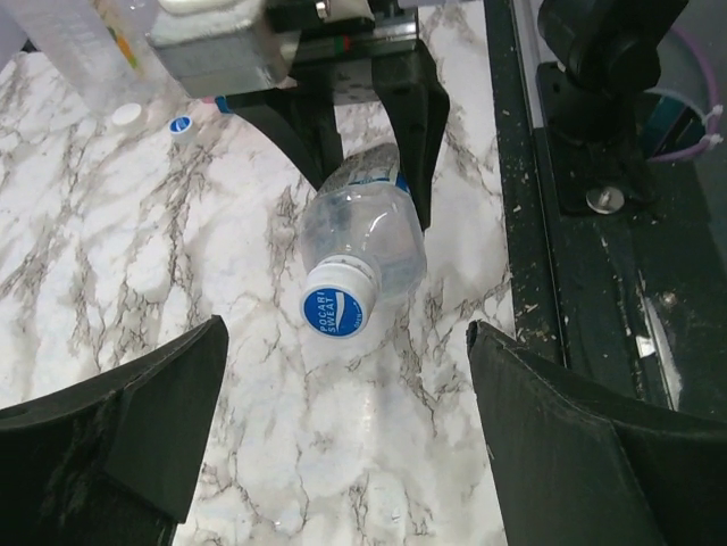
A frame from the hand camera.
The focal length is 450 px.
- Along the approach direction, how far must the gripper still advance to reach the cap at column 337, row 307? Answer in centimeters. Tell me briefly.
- Close to 2.6 cm.
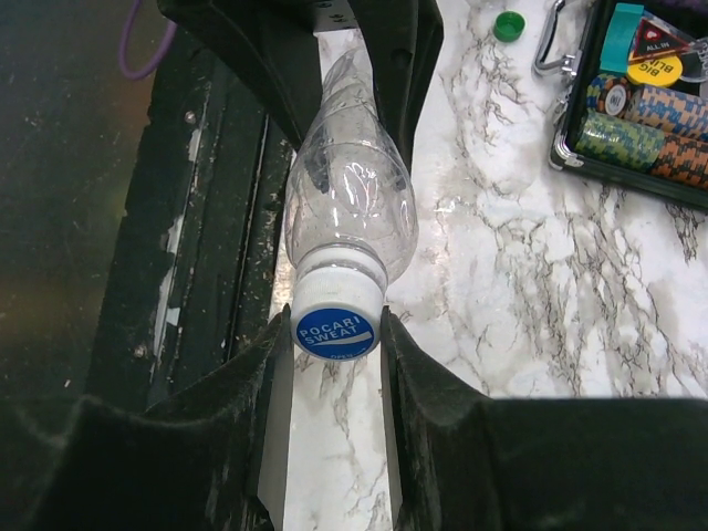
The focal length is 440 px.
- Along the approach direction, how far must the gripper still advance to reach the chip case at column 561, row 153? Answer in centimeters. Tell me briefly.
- Close to 24.5 cm.
